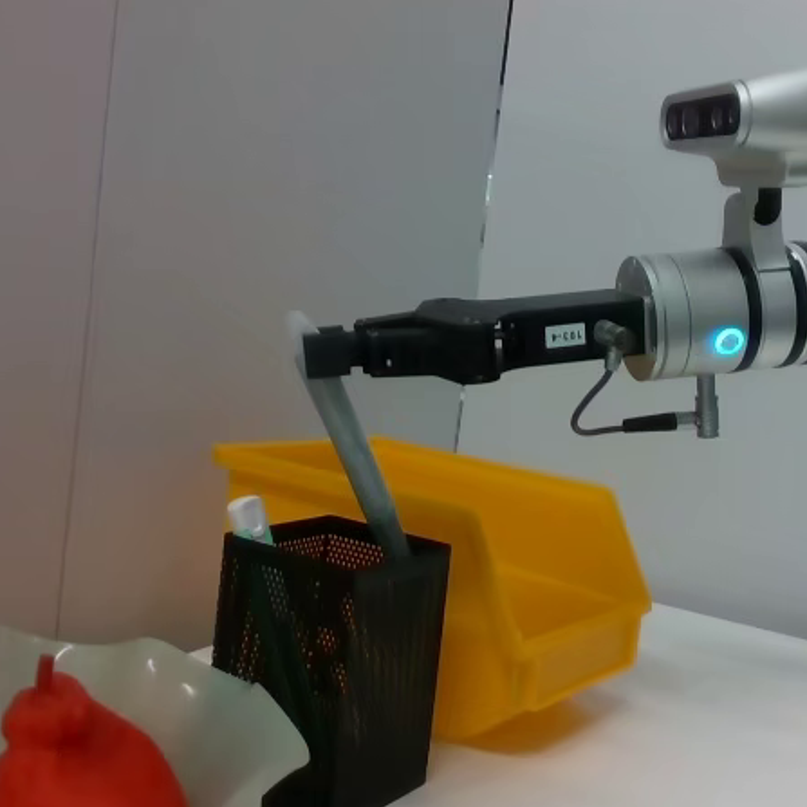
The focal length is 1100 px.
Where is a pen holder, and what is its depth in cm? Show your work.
Position in the image: (324, 621)
Edge pixels: (213, 656), (436, 680)
Size in pixels = sqrt((436 - 213)^2 + (680 - 656)^2) = 224 px
Actual size: about 9.5 cm
Depth = focal length * actual size / size in pixels = 1100 * 9.5 / 224 = 46.7 cm
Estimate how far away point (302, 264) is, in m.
0.717
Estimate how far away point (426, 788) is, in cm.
49.3
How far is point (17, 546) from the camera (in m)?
0.559
